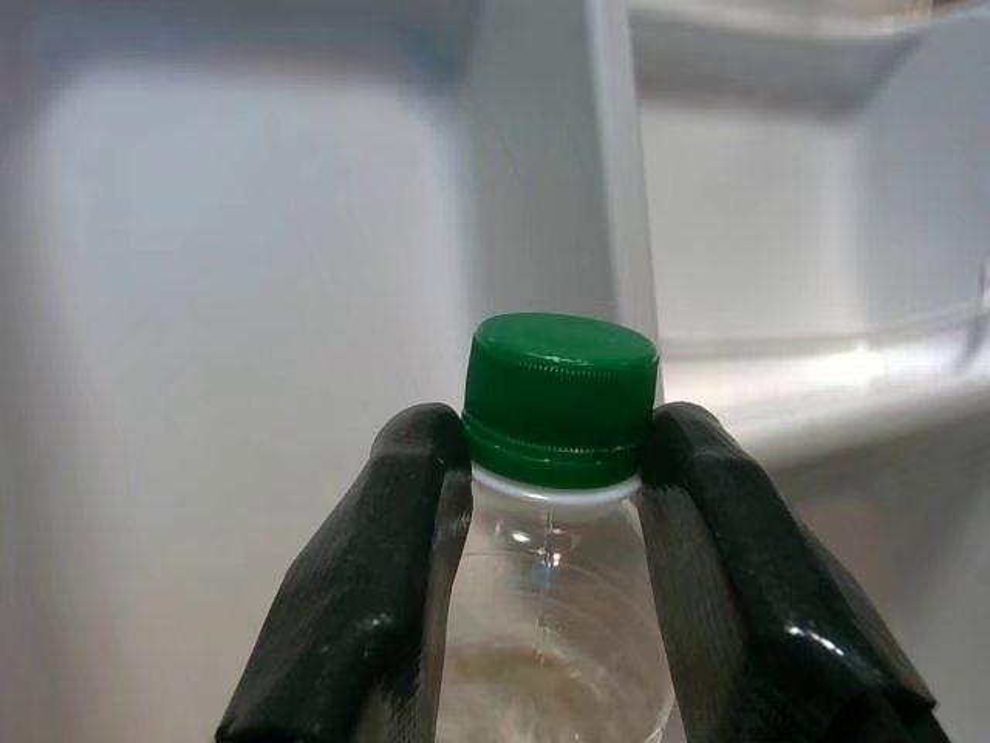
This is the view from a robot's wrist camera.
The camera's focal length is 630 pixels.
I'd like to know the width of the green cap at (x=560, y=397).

roughly 2.7 cm

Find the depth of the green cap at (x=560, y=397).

It's 8.4 cm away.

